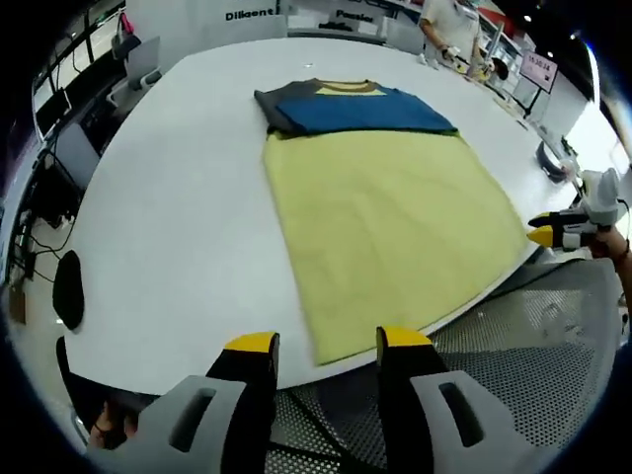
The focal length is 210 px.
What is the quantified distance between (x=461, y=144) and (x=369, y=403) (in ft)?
1.348

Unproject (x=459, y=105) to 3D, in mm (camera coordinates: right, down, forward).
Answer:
(415, -394, 428)

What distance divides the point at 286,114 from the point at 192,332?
27.4cm

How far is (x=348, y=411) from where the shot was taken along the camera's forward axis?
0.383 feet

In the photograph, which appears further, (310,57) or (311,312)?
(310,57)

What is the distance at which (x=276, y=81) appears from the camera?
1.072 feet

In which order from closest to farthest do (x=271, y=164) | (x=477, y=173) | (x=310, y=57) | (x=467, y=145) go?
(x=271, y=164)
(x=477, y=173)
(x=467, y=145)
(x=310, y=57)

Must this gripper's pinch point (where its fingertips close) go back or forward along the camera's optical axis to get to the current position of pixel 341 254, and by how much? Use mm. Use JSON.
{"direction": "forward", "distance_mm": 47}

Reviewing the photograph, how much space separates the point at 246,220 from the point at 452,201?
23.3 centimetres

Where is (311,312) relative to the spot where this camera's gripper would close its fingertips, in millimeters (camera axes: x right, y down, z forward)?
(-4, 5, 24)

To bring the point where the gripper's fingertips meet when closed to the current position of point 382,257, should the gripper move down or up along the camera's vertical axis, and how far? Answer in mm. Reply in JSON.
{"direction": "up", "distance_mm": 33}

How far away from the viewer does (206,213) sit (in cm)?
17.7

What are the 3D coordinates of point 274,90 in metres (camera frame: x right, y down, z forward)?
(-0.083, -0.261, 0.300)

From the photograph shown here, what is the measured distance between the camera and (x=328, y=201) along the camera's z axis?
7.63 inches

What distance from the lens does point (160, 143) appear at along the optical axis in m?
0.222

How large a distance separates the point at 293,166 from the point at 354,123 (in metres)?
0.118

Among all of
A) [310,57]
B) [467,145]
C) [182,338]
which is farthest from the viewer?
[310,57]

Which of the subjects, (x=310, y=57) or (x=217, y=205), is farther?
(x=310, y=57)

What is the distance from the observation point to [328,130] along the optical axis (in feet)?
0.793

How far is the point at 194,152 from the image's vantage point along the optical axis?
0.704ft

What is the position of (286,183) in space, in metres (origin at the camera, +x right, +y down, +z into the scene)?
(-0.033, -0.053, 0.199)

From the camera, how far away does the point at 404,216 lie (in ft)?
0.646

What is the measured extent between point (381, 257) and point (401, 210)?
0.192ft

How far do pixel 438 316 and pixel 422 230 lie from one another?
86 millimetres

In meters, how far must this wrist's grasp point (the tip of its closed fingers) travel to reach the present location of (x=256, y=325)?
0.050

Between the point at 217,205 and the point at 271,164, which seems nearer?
the point at 217,205

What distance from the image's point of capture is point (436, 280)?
16.9 cm
